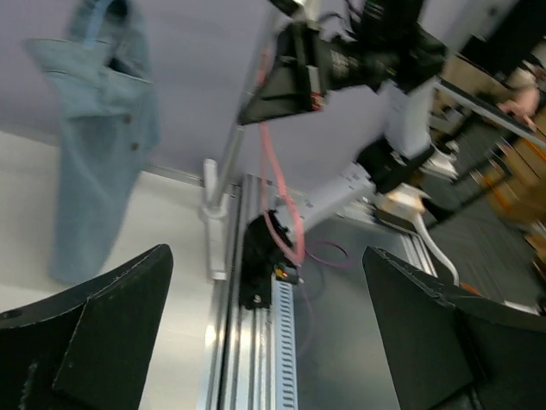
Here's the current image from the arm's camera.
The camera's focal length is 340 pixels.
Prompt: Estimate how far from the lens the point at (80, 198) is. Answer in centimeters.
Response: 48.9

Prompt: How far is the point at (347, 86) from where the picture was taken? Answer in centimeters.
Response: 41.8

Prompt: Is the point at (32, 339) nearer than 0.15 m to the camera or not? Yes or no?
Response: yes

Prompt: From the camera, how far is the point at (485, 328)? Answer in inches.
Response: 2.6

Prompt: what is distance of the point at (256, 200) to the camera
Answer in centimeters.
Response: 90.6

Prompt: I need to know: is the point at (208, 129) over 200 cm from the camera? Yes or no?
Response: no

